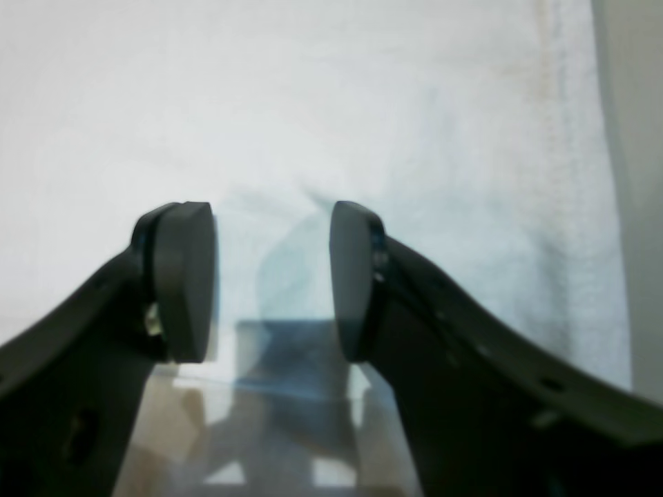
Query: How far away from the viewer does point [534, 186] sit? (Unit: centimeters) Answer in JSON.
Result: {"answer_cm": 12.1}
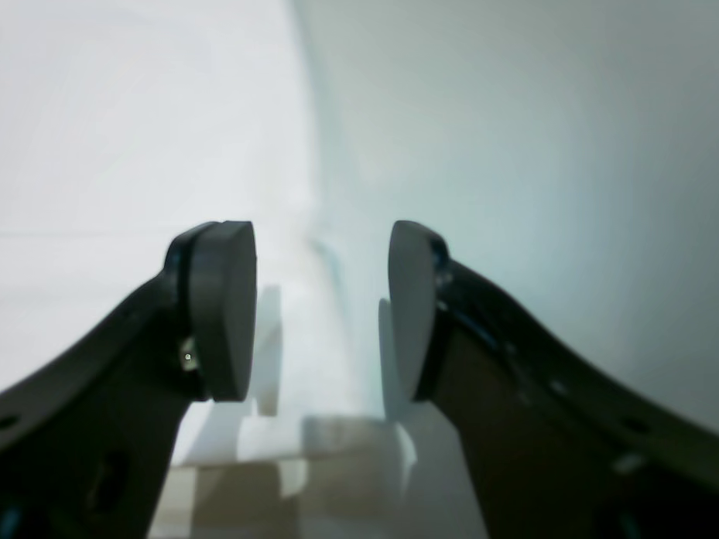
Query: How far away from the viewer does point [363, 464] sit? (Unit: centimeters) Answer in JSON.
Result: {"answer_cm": 15.6}
